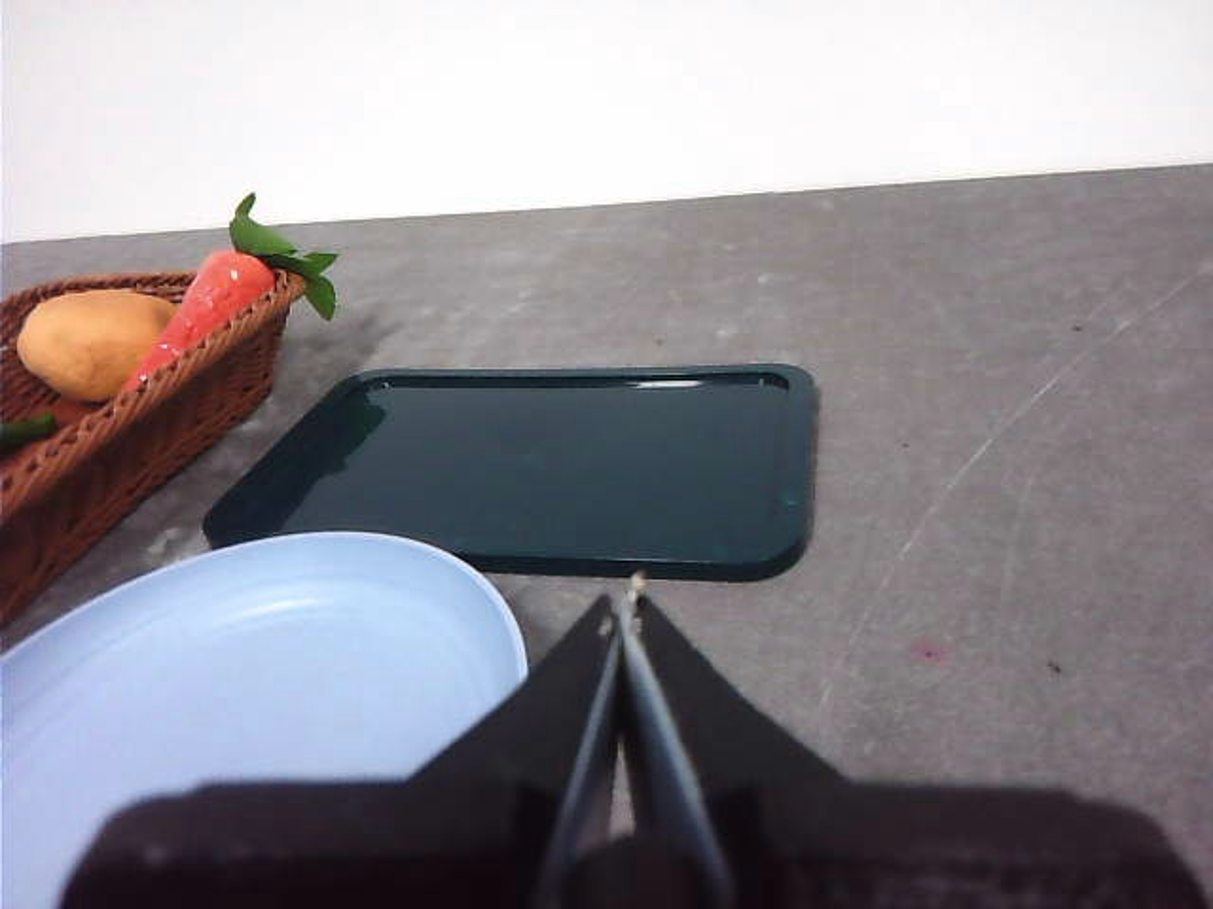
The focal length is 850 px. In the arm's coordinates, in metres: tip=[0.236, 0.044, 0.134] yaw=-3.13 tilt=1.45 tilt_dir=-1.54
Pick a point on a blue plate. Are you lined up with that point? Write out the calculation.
Blue plate: at (230, 684)
Going straight down, the gripper lands: below the image
Offset right in the image ~ -0.153 m
Offset up in the image ~ 0.138 m
Image right, in the arm's axes = (cos(yaw), sin(yaw)) = (cos(-3.13), sin(-3.13)) = (-1.000, -0.012)
Image up, in the arm's axes = (-sin(yaw), cos(yaw)) = (0.012, -1.000)
Move = offset right * image right + offset up * image up = -0.153 * (-1.000, -0.012) + 0.138 * (0.012, -1.000) = (0.155, -0.136) m
Goal = tip + move = (0.236, 0.044) + (0.155, -0.136) = (0.391, -0.092) m
Distance to move = sqrt(0.155**2 + (-0.136)**2) = 0.206 m
Lined up (within 0.02 m)? 0.206 >= 0.02, so no
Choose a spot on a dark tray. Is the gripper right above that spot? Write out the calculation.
Dark tray: at (552, 464)
Going straight down, the gripper lands: below the image
Offset right in the image ~ -0.043 m
Offset up in the image ~ 0.253 m
Image right, in the arm's axes = (cos(yaw), sin(yaw)) = (cos(-3.13), sin(-3.13)) = (-1.000, -0.012)
Image up, in the arm's axes = (-sin(yaw), cos(yaw)) = (0.012, -1.000)
Move = offset right * image right + offset up * image up = -0.043 * (-1.000, -0.012) + 0.253 * (0.012, -1.000) = (0.046, -0.252) m
Goal = tip + move = (0.236, 0.044) + (0.046, -0.252) = (0.282, -0.208) m
Distance to move = sqrt(0.046**2 + (-0.252)**2) = 0.256 m
Lined up (within 0.02 m)? 0.256 >= 0.02, so no
